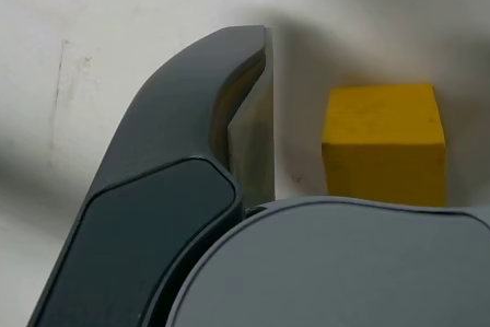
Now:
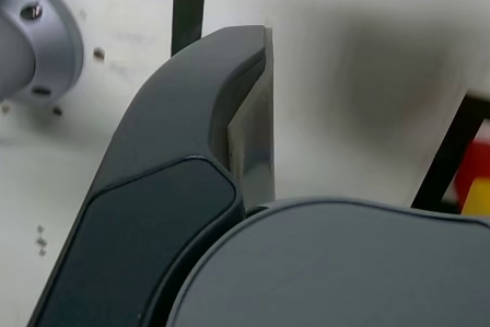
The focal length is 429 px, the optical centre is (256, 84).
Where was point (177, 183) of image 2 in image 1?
on the gripper
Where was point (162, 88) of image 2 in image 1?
on the gripper
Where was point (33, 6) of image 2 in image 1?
out of view
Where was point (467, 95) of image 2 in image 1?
hidden
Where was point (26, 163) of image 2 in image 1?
out of view
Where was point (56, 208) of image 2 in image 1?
out of view
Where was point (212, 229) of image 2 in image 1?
on the gripper
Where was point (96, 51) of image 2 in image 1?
out of view
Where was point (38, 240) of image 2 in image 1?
out of view
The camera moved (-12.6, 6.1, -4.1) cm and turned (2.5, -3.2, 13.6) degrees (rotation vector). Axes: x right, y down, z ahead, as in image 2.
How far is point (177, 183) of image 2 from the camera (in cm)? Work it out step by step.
Same point in image 1: it moves with the camera, so can't triangulate
Estimated depth ≈ 7.1 cm
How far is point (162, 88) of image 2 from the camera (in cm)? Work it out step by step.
Same point in image 1: it moves with the camera, so can't triangulate
Estimated depth ≈ 9.2 cm
